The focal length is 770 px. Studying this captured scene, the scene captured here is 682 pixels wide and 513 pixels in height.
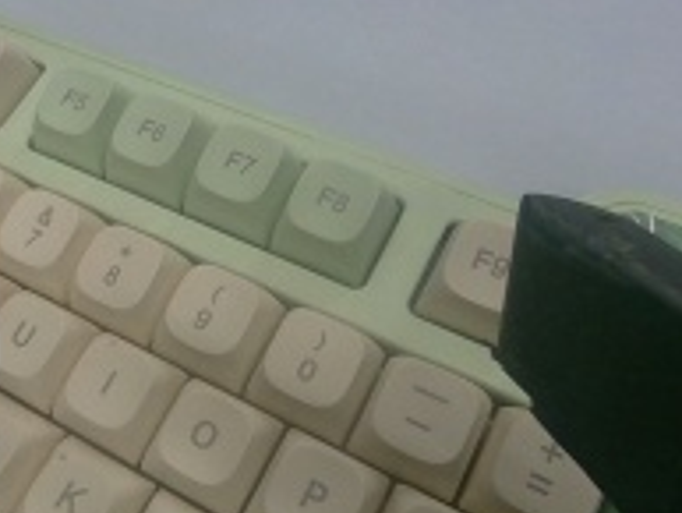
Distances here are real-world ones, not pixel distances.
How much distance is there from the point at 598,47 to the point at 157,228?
0.129 meters

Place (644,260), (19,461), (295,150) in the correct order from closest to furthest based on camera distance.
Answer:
1. (644,260)
2. (19,461)
3. (295,150)

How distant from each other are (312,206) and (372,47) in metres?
0.088

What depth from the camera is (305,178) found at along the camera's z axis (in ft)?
0.452

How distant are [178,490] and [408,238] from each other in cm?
6.0

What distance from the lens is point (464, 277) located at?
5.15 inches

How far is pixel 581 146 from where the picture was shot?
194 millimetres

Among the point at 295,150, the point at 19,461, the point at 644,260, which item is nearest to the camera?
the point at 644,260

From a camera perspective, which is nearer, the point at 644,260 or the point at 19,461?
the point at 644,260

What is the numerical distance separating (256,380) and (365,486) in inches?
0.93

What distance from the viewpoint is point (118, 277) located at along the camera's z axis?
132mm

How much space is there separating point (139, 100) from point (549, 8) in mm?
123

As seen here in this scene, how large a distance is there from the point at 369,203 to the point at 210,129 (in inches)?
1.37

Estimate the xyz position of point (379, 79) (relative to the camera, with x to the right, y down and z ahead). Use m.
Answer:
(0.009, -0.046, 0.204)

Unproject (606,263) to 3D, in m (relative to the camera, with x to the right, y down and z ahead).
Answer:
(0.027, 0.001, 0.086)

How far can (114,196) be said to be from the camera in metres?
0.146

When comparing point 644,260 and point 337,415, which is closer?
point 644,260

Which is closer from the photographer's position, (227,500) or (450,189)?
(227,500)

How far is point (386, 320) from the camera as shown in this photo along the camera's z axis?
13.7cm

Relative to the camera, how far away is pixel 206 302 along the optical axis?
129mm

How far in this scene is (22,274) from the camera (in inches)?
5.33

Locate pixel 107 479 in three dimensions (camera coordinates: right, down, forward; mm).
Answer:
(-37, 36, 119)

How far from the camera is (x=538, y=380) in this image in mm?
97
